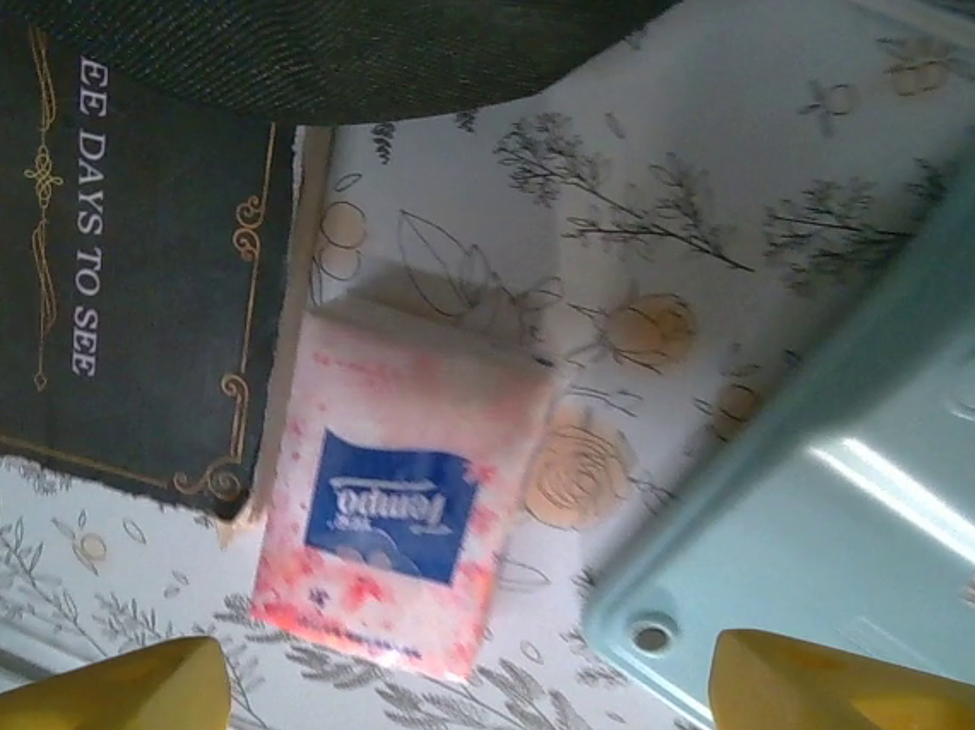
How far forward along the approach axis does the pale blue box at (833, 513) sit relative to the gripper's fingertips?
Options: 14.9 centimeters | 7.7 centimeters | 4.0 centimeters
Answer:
4.0 centimeters
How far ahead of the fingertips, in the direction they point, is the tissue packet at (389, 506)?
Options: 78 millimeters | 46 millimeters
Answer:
46 millimeters
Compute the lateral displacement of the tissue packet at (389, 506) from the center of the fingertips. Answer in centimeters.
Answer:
1.6 centimeters to the left.
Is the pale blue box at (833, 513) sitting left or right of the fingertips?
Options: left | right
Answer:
right
